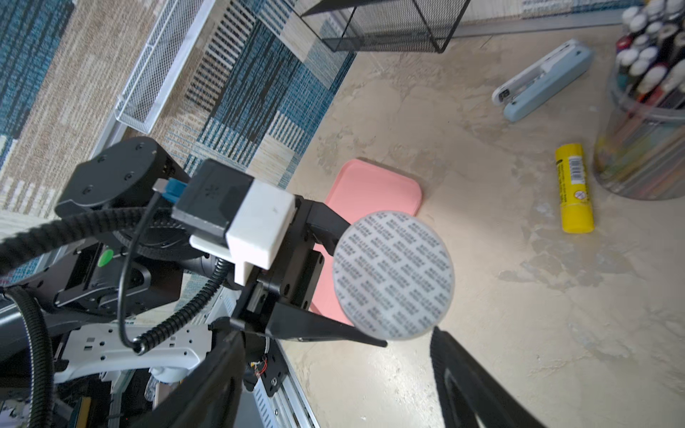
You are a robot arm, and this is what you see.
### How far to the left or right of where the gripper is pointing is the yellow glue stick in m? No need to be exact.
0.26 metres right.

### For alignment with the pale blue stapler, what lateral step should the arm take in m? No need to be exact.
0.27 metres right.

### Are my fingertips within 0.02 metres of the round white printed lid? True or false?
False.

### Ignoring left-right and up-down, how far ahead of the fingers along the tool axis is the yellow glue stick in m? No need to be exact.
Approximately 0.18 metres.

